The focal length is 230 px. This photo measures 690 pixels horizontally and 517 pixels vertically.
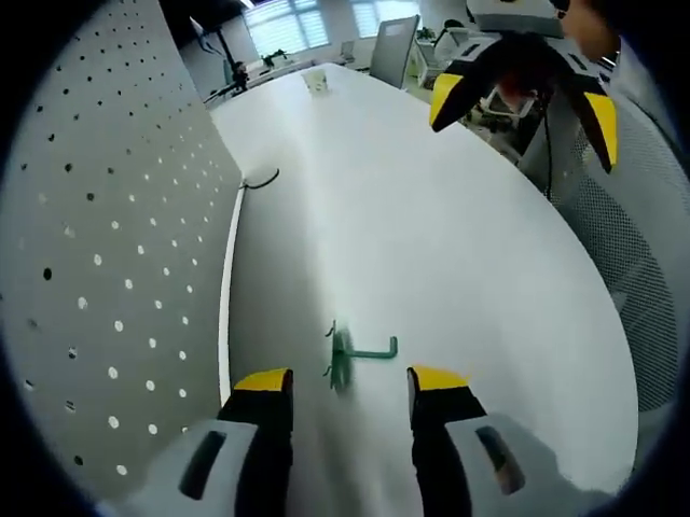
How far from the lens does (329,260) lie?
7.49 inches

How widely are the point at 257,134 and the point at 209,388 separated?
0.499 meters

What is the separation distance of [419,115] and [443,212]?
249mm

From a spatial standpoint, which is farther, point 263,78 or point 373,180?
point 263,78

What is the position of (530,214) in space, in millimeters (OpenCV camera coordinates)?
(184, -49, 172)

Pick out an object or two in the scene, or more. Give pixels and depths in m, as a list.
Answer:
- white table (453,248): 0.172 m
- green hook assembly (354,353): 0.140 m

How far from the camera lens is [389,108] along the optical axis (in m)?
0.360

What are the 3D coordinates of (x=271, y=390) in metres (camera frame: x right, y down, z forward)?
(-0.033, 0.054, 0.082)

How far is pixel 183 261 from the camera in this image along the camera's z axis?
14.1 cm

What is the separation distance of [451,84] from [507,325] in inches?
6.43

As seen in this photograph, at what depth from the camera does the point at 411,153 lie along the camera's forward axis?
0.842 ft

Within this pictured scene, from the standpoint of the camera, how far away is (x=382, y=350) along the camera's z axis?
0.463 ft

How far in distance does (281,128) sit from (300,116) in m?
0.058

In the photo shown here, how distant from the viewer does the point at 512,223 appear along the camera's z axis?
0.171 m

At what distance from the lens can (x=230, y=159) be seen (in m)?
0.261

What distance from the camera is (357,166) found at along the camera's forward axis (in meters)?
0.259

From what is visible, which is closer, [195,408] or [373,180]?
[195,408]

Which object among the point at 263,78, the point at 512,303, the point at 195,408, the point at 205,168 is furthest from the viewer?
the point at 263,78
